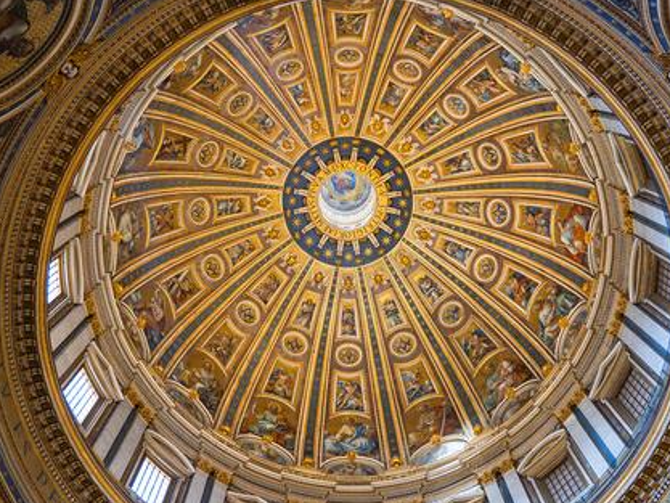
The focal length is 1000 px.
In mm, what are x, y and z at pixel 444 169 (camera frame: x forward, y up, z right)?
(32360, 2640, 3524)

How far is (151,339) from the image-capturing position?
91.2ft

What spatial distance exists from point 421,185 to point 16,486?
61.2 ft

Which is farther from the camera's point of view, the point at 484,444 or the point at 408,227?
the point at 408,227

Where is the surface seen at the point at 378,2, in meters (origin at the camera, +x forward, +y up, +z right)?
(27.02, 6.67, 1.16)

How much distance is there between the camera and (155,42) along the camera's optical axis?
17.2 metres

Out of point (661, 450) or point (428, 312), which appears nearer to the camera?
point (661, 450)

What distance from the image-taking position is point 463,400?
29.8 metres

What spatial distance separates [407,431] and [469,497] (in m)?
5.55

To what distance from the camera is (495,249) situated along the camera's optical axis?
31667mm

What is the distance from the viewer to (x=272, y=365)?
3162 centimetres

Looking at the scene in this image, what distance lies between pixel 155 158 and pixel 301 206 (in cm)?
695

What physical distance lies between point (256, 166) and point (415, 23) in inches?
291

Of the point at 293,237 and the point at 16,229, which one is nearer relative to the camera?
the point at 16,229

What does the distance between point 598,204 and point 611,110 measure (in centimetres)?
766

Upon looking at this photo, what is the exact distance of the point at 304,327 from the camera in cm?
3288

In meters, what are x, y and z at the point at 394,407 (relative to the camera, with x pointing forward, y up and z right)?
(30.61, -4.79, 1.83)

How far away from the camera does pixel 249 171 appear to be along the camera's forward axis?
3242 centimetres

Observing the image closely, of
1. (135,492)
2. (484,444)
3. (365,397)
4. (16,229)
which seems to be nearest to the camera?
(16,229)

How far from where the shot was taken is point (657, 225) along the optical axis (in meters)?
20.4

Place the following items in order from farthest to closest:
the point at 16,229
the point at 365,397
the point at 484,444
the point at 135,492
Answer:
the point at 365,397
the point at 484,444
the point at 135,492
the point at 16,229

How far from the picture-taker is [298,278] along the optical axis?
33649 millimetres

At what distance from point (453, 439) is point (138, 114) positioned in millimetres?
12784
